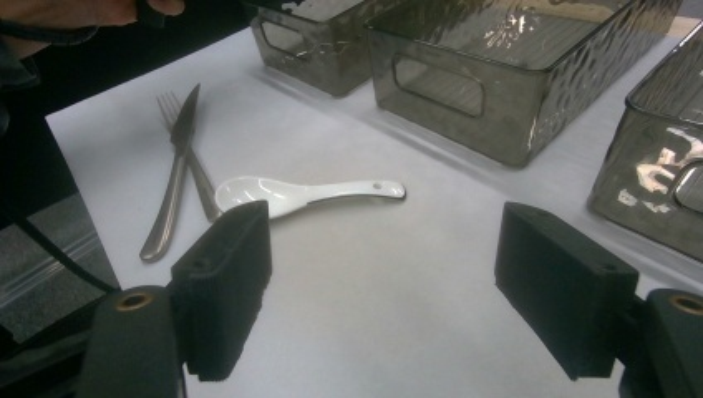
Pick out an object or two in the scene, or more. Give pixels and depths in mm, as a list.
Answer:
- fork (169, 105): 410 mm
- knife (176, 166): 323 mm
- white ceramic spoon (290, 193): 268 mm

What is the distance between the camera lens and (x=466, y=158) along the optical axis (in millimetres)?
275

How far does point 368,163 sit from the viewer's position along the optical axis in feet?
0.948

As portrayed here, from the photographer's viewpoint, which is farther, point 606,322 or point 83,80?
point 83,80

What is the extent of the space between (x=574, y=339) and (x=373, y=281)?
0.148m

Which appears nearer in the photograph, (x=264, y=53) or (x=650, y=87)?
(x=650, y=87)

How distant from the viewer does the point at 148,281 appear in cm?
24.3

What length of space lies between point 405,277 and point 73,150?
37.8 cm

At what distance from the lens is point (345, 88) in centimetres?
35.9

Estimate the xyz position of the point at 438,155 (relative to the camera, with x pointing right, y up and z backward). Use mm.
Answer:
(68, 34, -282)

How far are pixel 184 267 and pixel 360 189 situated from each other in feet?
0.624

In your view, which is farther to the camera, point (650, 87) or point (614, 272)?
point (650, 87)

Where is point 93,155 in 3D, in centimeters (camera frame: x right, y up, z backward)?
(-26.3, 4.5, -36.5)

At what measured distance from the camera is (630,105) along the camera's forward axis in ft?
0.559

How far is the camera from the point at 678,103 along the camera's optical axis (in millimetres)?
279

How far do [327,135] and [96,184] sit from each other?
0.217 metres

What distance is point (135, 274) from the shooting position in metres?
0.249

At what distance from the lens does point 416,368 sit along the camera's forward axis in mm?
178
